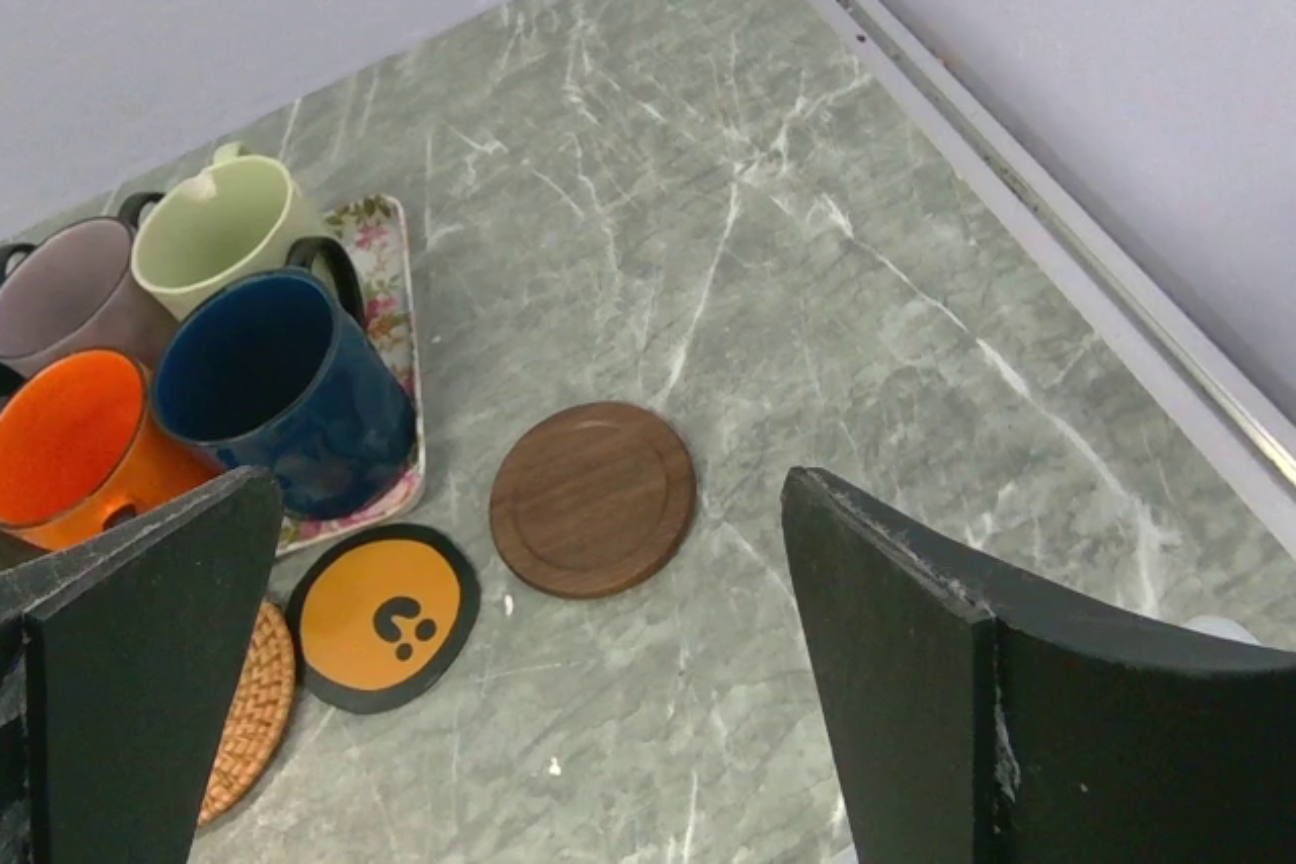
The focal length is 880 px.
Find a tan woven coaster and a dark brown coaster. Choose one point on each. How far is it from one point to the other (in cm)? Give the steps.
Tan woven coaster: pixel (264, 701), depth: about 36.5 cm
Dark brown coaster: pixel (592, 510), depth: about 36.8 cm
Gap across the image: about 15.8 cm
Depth gap = 36.8 - 36.5 = 0.3 cm
Distance = sqrt(gap across the image^2 + depth gap^2) = sqrt(15.8^2 + 0.3^2) = 15.8 cm
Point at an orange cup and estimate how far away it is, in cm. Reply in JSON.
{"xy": [37, 474], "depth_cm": 39.2}
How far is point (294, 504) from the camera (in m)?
0.393
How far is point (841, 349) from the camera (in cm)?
38.0
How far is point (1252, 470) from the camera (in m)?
0.305
